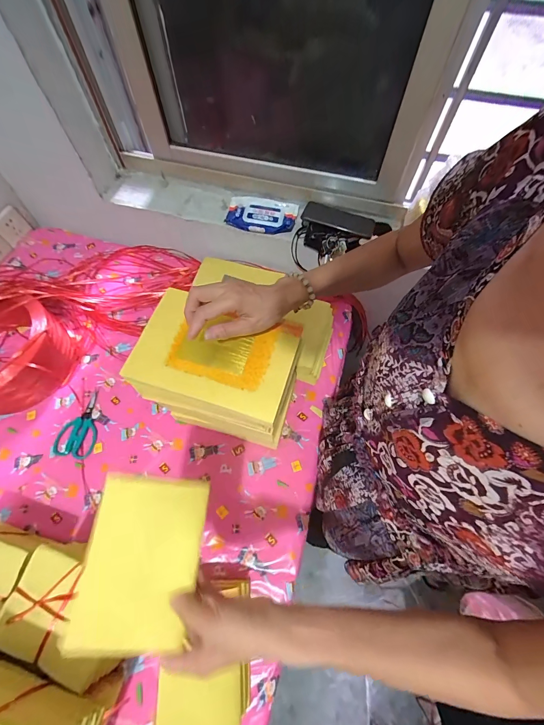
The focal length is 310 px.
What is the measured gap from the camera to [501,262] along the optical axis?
0.211m

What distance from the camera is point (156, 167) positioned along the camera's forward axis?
804mm

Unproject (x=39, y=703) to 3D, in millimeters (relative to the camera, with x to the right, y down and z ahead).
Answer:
(-269, 396, 355)

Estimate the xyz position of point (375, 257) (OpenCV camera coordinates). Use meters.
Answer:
(0.150, -0.152, 0.443)

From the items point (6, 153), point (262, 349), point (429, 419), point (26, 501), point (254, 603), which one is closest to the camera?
point (429, 419)

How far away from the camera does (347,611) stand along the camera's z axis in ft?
1.060

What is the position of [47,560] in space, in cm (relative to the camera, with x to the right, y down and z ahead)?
(-33.7, 29.7, 45.9)

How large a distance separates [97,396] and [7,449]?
0.682ft

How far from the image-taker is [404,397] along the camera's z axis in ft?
0.889

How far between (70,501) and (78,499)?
18 millimetres

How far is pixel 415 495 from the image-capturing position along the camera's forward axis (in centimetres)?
26.4

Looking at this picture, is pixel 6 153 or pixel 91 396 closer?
pixel 91 396

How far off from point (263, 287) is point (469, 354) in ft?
0.874

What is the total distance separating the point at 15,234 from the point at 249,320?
0.959 metres

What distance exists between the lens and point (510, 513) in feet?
0.614

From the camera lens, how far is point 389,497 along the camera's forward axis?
12.79 inches

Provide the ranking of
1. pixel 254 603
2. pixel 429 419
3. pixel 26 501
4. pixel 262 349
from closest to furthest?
1. pixel 429 419
2. pixel 254 603
3. pixel 262 349
4. pixel 26 501

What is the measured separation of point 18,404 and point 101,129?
29.19 inches

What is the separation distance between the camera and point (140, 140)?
1023mm

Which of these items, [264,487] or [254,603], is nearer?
[254,603]

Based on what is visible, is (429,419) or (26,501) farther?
(26,501)

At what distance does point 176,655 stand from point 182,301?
0.446m

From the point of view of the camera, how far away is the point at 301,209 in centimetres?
73.9
